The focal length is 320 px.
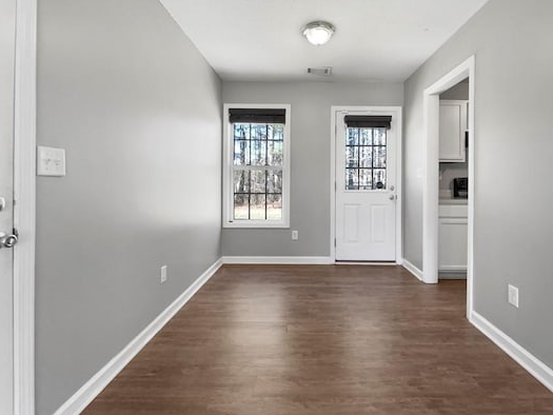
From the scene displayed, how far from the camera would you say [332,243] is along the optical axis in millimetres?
4336

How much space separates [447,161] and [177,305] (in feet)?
10.8

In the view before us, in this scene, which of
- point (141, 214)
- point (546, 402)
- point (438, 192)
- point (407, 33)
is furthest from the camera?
point (438, 192)

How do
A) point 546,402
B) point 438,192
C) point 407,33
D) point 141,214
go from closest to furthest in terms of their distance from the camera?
point 546,402, point 141,214, point 407,33, point 438,192

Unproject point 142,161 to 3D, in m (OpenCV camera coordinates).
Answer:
(-0.87, -0.31, 2.18)

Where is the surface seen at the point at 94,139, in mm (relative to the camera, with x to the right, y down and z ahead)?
(-914, -347, 1686)

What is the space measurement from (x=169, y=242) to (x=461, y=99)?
11.8ft

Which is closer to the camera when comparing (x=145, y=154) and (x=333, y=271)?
(x=145, y=154)

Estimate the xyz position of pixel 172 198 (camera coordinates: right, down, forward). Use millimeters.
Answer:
(-840, -79, 2696)

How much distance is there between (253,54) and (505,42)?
2.26 metres

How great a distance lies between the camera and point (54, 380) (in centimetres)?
148

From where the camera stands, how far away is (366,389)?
170 centimetres

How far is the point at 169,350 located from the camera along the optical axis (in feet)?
7.12

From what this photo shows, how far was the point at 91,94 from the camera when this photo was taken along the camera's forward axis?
164 centimetres

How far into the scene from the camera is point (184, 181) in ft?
9.75

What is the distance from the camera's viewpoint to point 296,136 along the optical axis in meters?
4.26

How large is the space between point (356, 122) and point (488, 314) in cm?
275

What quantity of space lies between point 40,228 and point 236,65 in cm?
292

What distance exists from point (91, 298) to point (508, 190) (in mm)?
2539

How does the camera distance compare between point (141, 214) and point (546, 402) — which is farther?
point (141, 214)

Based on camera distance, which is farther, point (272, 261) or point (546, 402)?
point (272, 261)

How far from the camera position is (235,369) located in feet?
6.32

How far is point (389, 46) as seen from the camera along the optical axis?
9.96 ft
